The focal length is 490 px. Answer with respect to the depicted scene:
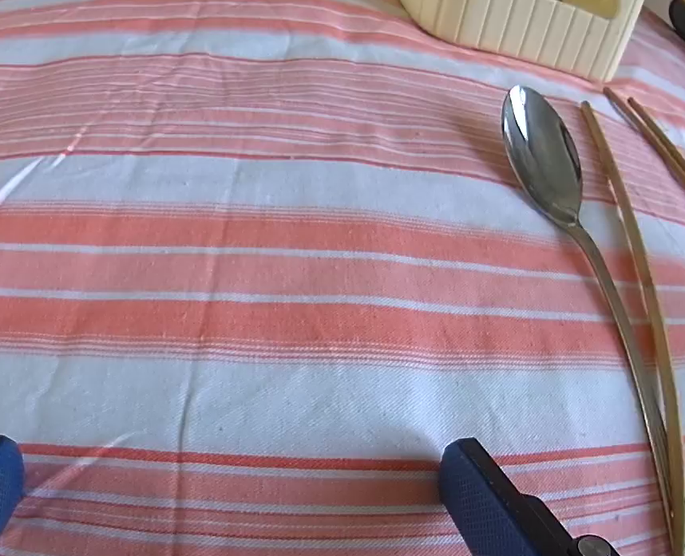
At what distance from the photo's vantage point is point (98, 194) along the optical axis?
0.482ft

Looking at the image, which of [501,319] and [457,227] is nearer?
[501,319]

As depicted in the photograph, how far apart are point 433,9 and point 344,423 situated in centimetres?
25.9

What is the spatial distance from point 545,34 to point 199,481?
0.313 m

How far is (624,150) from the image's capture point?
0.789ft

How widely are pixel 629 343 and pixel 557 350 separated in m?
0.036

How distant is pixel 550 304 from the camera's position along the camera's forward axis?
156 mm

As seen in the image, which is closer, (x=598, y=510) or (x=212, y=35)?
(x=598, y=510)

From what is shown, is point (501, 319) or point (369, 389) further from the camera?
point (501, 319)

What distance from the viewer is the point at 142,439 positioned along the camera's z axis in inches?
4.01

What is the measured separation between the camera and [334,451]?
11.1 centimetres

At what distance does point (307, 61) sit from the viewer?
0.225 metres

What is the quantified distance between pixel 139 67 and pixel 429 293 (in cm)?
16.5

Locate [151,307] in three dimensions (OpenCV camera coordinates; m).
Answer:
(-0.051, 0.008, 0.124)

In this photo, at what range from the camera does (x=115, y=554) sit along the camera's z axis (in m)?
0.083

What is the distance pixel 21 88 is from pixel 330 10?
0.182m

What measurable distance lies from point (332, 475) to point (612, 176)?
0.196 metres

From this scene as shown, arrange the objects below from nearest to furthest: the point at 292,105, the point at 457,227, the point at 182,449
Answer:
the point at 182,449, the point at 457,227, the point at 292,105

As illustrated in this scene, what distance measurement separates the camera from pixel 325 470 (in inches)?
4.22

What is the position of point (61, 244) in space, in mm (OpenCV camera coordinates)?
(-84, -11, 131)

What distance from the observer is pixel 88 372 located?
10.9cm

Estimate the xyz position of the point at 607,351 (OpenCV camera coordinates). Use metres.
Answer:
(0.091, 0.023, 0.149)

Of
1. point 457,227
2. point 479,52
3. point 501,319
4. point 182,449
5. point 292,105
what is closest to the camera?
point 182,449
